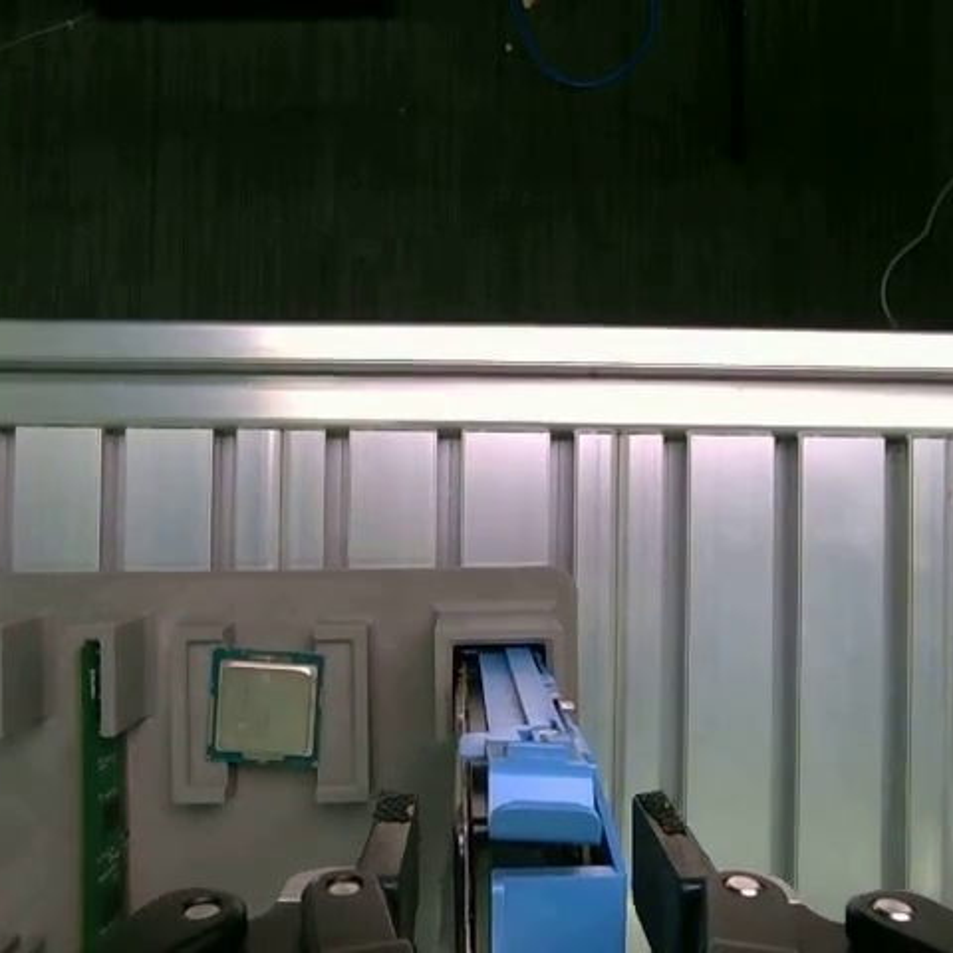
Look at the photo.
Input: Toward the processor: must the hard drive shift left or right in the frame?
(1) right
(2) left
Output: (2)
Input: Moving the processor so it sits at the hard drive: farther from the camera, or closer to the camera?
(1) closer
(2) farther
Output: (1)
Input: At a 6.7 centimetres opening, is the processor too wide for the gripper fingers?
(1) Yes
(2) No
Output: (2)
